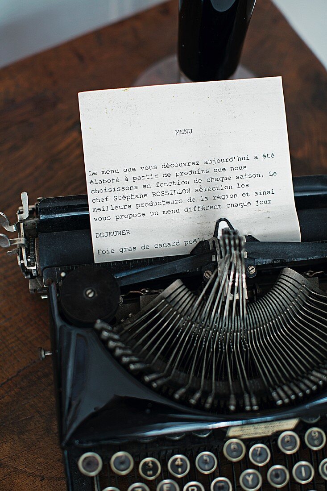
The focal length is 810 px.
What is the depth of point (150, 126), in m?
0.588
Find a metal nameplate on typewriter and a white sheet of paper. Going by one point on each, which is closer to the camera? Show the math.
Metal nameplate on typewriter: at (261, 428), depth ≈ 53.2 cm
White sheet of paper: at (185, 165), depth ≈ 58.6 cm
Compare the depths: 53.2 < 58.6
Closer to the camera: metal nameplate on typewriter
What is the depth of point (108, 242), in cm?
57.7
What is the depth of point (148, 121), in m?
0.588
